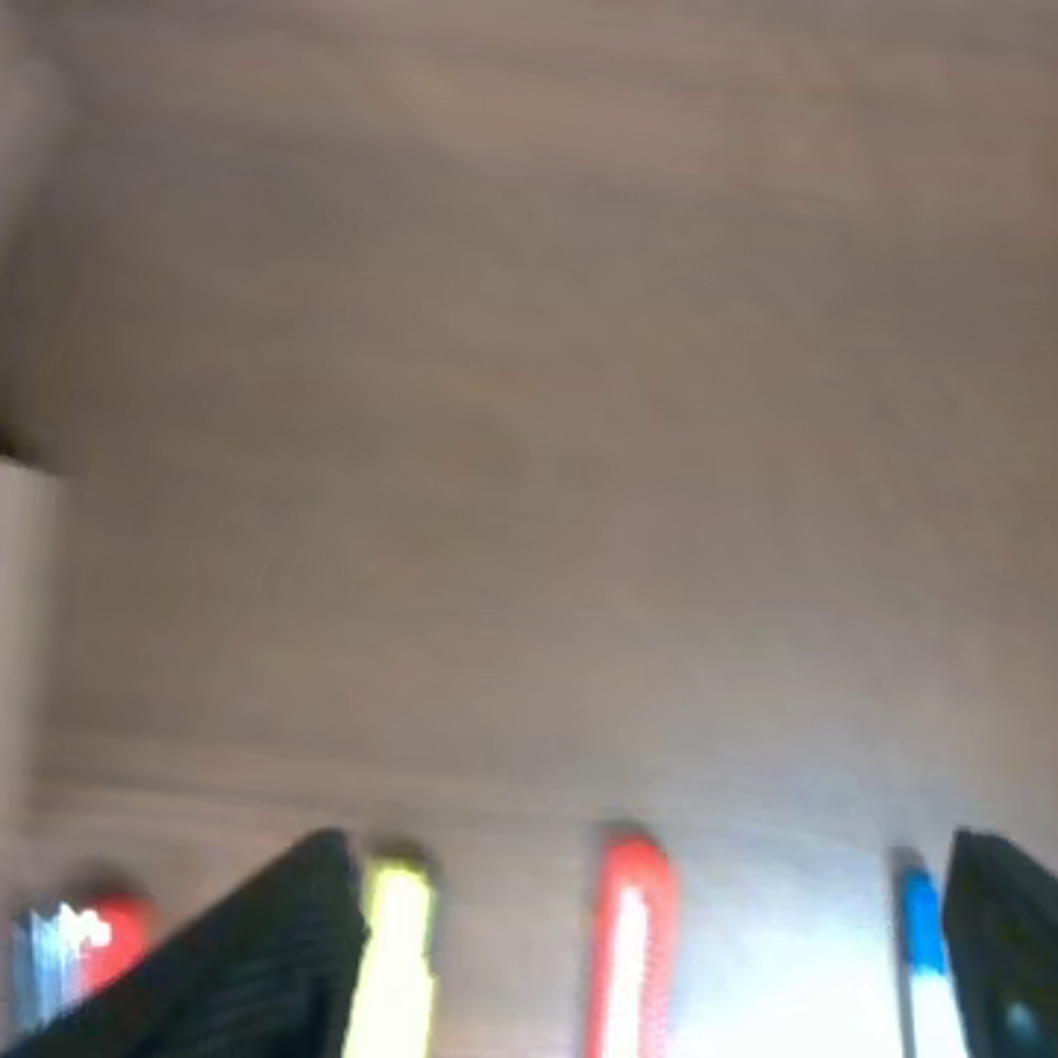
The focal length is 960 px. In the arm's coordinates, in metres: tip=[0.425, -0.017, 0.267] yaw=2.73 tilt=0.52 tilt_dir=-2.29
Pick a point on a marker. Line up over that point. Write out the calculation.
Marker: at (639, 912)
Where the gripper would land: (540, 664)
Gap right in the image ~ 0.039 m
Gap up in the image ~ -0.094 m
Image right, in the arm's axes = (cos(yaw), sin(yaw)) = (cos(2.73), sin(2.73)) = (-0.916, 0.400)
Image up, in the arm's axes = (-sin(yaw), cos(yaw)) = (-0.400, -0.916)
Move = gap right * image right + gap up * image up = 0.039 * (-0.916, 0.400) + (-0.094) * (-0.400, -0.916) = (0.002, 0.102) m
New position = tip + move = (0.425, -0.017) + (0.002, 0.102) = (0.427, 0.085) m
Length of the move = sqrt(0.002**2 + 0.102**2) = 0.102 m
Lined up to begin with (within 0.02 m)? 0.102 >= 0.02, so no
